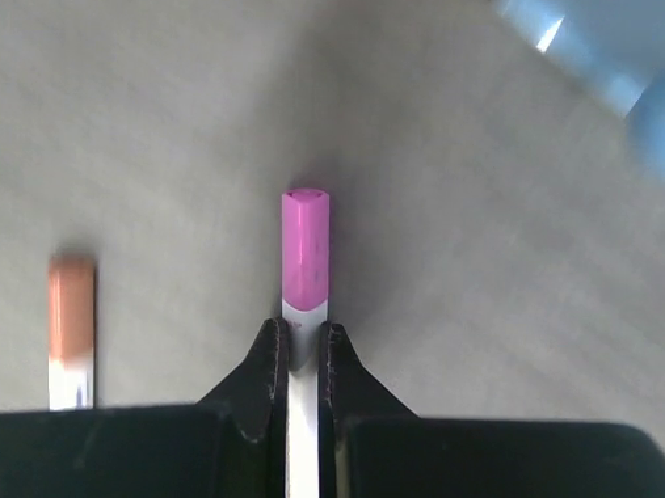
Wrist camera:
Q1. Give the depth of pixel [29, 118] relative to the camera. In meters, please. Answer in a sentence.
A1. The distance between the lens and pixel [29, 118] is 0.130 meters.

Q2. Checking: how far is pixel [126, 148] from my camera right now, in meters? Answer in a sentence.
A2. The scene depth at pixel [126, 148] is 0.133 meters.

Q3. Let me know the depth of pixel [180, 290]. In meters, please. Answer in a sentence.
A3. The distance from the camera to pixel [180, 290] is 0.148 meters.

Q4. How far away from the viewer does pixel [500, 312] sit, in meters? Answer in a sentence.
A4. In camera coordinates, pixel [500, 312] has a depth of 0.150 meters.

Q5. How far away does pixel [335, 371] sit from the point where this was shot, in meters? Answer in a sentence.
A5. From the viewpoint of this photo, pixel [335, 371] is 0.101 meters away.

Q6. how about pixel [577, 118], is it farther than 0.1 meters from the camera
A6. yes

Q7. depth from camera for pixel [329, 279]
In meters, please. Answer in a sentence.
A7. From the viewpoint of this photo, pixel [329, 279] is 0.147 meters away.

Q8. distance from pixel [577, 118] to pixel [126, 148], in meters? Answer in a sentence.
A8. The actual distance between pixel [577, 118] and pixel [126, 148] is close to 0.115 meters.

